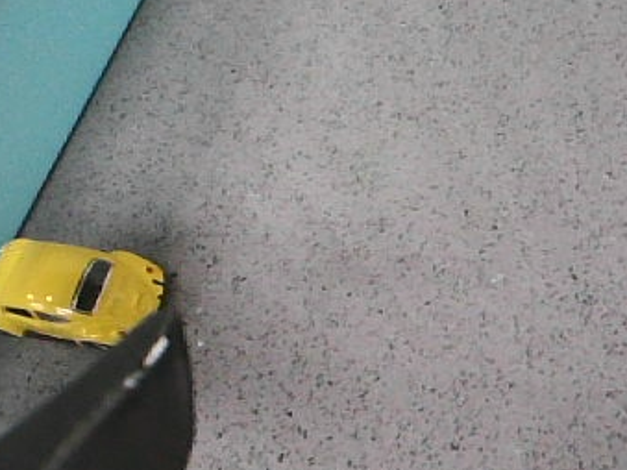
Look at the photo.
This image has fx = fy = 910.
### In this wrist-cam shot, is the beetle at column 69, row 291 right of the fingers? Return JSON.
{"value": false}

### find the forward offset of the beetle at column 69, row 291 from the fingertips along the gripper's axis
In metres, please. Return JSON.
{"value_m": 0.28}

